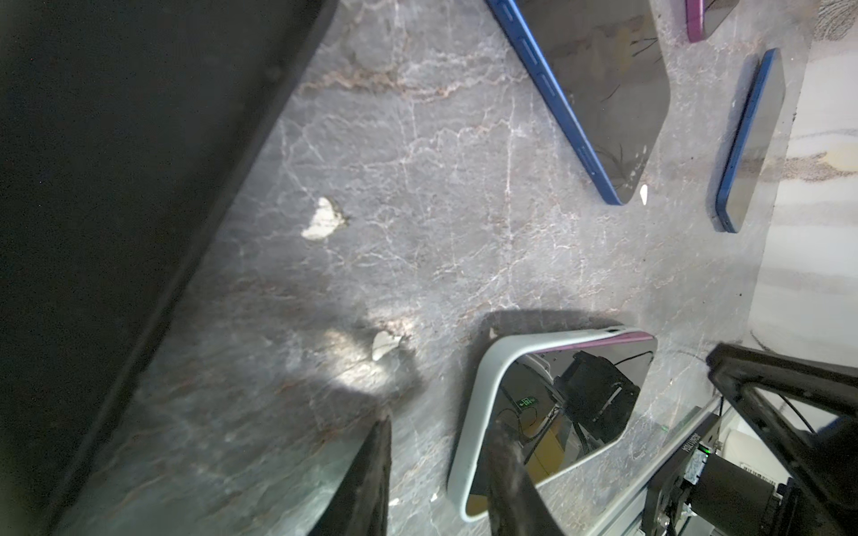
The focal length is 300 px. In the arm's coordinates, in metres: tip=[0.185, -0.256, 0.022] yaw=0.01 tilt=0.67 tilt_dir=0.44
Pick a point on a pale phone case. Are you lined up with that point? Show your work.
Pale phone case: pixel (476, 408)
Going straight down, the gripper lands at: (410, 408)
Error right in the picture ≈ 0.024 m
Error up in the picture ≈ -0.004 m
Picture right, in the arm's axes = (cos(yaw), sin(yaw)) = (cos(0.01), sin(0.01)) = (1.000, 0.010)
Picture up, in the arm's axes = (-sin(yaw), cos(yaw)) = (-0.010, 1.000)
Move = error right × picture right + error up × picture up = 0.024 × (1.000, 0.010) + (-0.004) × (-0.010, 1.000) = (0.024, -0.004) m
Target = tip + move = (0.185, -0.256) + (0.024, -0.004) = (0.209, -0.260) m
Length of the move = √(0.024² + (-0.004)²) = 0.024 m
Lined up (within 0.02 m)? 0.024 ≥ 0.02, so no
